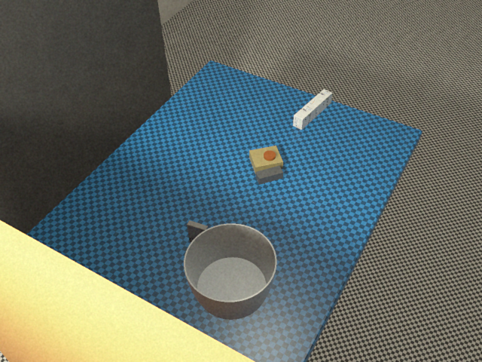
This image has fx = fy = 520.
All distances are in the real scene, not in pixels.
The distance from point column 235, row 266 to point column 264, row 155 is 27.2 centimetres.
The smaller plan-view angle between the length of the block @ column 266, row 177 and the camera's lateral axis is 19°.
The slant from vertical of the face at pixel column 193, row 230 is 1°.
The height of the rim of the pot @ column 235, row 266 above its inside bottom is 8.2 centimetres.
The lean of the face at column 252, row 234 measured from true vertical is 5°.
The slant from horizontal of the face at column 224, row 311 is 81°.
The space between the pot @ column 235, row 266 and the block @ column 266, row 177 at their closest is 18.1 centimetres.
